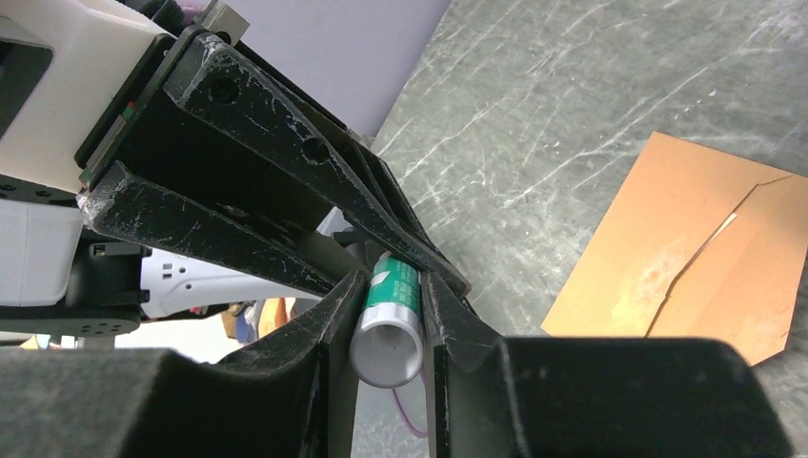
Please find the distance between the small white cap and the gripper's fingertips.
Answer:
I'd put it at 1.5 inches.
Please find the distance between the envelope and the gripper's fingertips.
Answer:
I'd put it at 12.0 inches.
